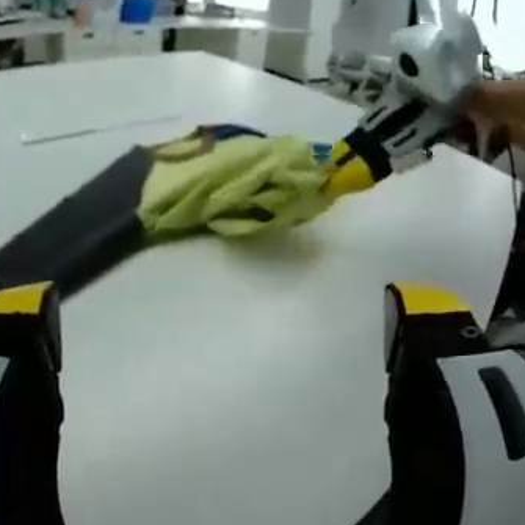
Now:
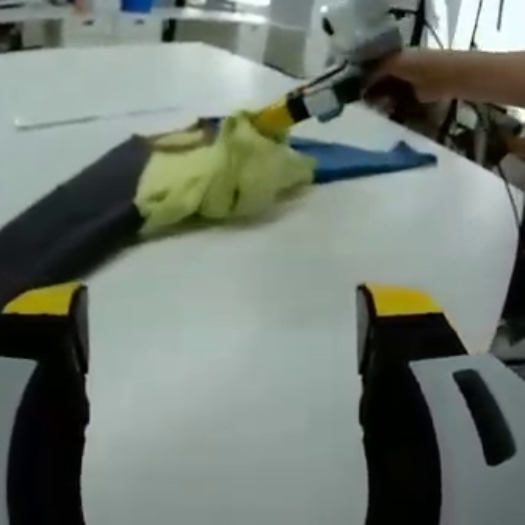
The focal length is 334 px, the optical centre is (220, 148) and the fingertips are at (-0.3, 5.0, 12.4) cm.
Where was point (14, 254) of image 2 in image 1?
[25, 263]
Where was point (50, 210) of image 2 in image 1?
[58, 221]
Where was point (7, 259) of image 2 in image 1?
[18, 267]
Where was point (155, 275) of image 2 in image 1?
[160, 279]
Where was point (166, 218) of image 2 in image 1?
[171, 226]
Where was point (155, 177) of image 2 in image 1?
[158, 187]
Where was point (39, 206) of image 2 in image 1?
[47, 217]
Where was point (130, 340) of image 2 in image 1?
[136, 340]
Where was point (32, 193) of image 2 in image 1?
[39, 206]
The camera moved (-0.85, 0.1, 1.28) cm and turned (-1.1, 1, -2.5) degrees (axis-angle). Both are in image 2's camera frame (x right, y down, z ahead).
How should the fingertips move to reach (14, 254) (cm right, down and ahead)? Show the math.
Match in image 1: (25, 263)
Lens distortion: too large to triangulate
Depth by eye ≈ 22.3 cm
Right of the camera ≈ -16.7 cm
Down from the camera ≈ 8.6 cm
Offset = (right, down, depth) - fingertips = (-16.7, 8.6, 22.3) - (-0.3, 5.0, 12.4) = (-16.4, 3.6, 9.9) cm
Would the fingertips close on that exact spot? no
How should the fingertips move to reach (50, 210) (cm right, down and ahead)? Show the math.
Match in image 1: (58, 221)
Lens distortion: too large to triangulate
Depth by eye ≈ 28.3 cm
Right of the camera ≈ -16.1 cm
Down from the camera ≈ 5.9 cm
Offset = (right, down, depth) - fingertips = (-16.1, 5.9, 28.3) - (-0.3, 5.0, 12.4) = (-15.8, 0.9, 15.9) cm
Would the fingertips close on that exact spot? no
